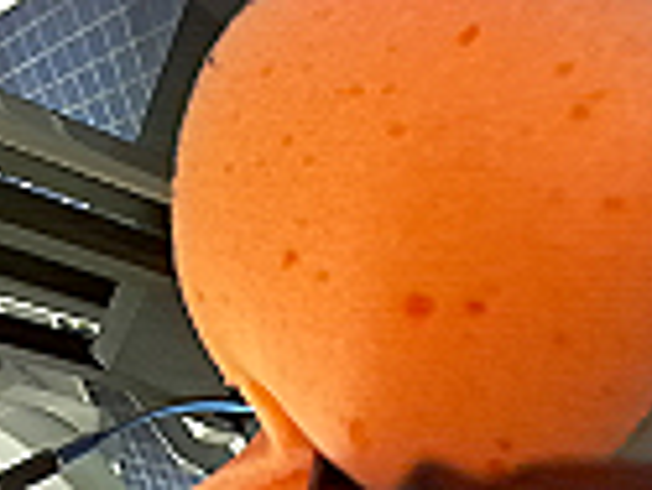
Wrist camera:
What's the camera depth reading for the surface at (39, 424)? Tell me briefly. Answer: Maybe 57.0 cm.
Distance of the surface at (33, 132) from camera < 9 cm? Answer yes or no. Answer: no
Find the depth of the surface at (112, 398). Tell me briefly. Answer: Approximately 101.0 cm.
